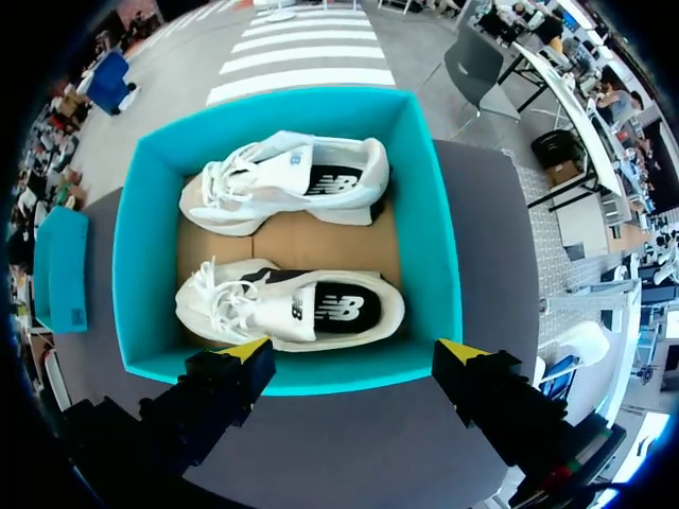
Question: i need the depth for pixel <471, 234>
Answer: 0.342 metres

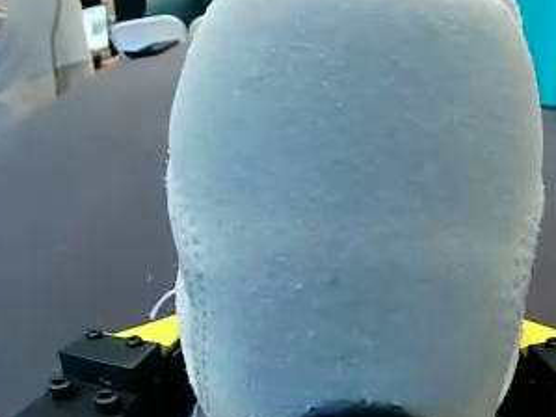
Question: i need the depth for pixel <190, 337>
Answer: 0.067 metres

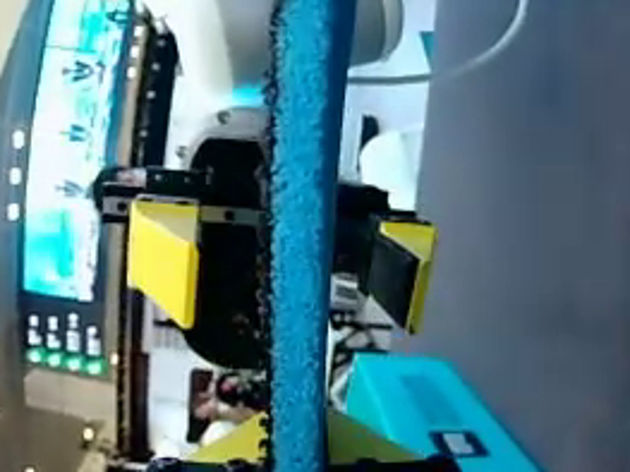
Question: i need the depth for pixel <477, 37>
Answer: 0.724 metres

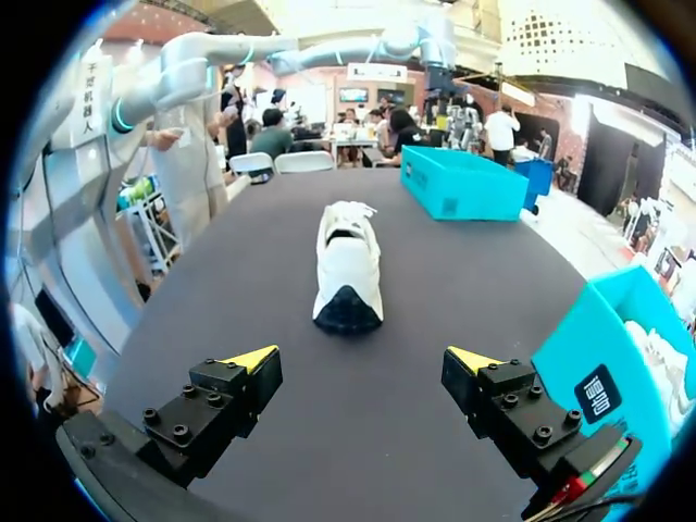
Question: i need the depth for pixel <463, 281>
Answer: 0.368 metres

